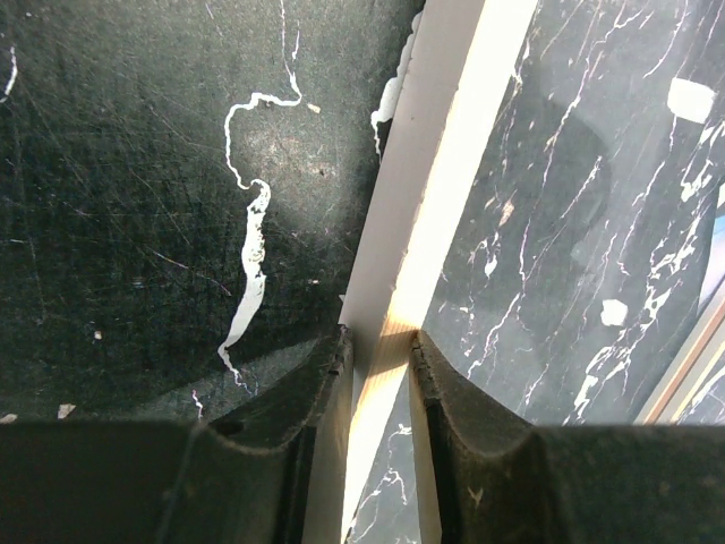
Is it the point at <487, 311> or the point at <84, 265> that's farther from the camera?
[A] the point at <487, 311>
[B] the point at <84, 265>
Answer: A
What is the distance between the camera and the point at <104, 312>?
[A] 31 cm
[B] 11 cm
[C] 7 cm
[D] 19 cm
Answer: B
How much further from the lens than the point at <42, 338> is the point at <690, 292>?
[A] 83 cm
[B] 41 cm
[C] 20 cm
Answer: C
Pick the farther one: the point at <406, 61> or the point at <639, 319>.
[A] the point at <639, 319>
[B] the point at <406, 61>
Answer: A
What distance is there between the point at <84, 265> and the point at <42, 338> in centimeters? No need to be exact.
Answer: 2 cm
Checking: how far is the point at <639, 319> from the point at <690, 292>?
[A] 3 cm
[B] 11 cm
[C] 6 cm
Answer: C
